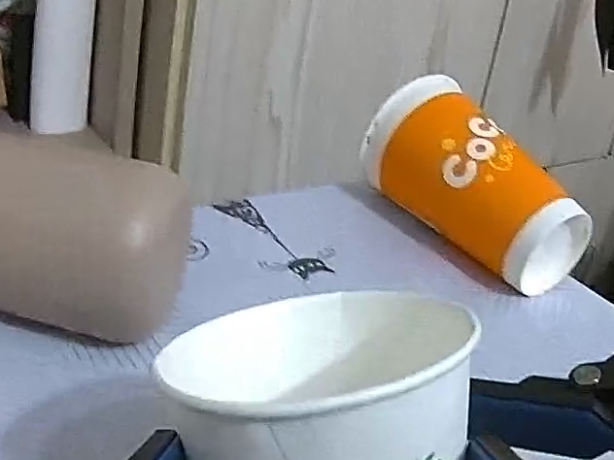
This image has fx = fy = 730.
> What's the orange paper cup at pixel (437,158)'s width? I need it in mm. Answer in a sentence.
To fit around the orange paper cup at pixel (437,158), the fingers should spread 71 millimetres.
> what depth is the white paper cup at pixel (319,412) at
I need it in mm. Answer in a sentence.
Looking through the camera, the white paper cup at pixel (319,412) is about 119 millimetres away.
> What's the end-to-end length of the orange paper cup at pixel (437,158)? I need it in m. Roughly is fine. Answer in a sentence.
The object referred to as the orange paper cup at pixel (437,158) is roughly 0.15 metres long.
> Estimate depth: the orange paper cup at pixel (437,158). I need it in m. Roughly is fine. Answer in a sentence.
The orange paper cup at pixel (437,158) lies at roughly 0.42 metres from the camera.
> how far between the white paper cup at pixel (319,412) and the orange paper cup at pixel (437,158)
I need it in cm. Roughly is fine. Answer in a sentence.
The direct distance between the white paper cup at pixel (319,412) and the orange paper cup at pixel (437,158) works out to 32 centimetres.
